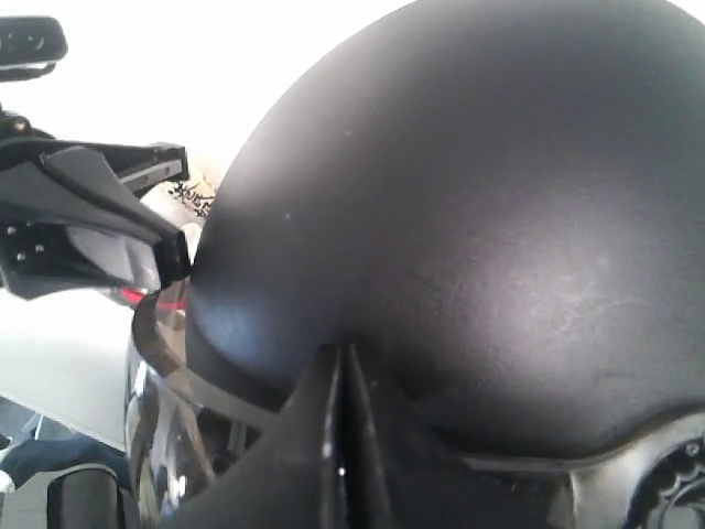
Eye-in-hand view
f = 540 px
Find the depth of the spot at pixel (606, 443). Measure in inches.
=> 4.5 in
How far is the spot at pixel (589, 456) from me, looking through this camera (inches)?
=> 4.5 in
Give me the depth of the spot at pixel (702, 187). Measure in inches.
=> 4.7 in
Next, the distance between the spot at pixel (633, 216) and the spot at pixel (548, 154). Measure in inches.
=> 0.9 in
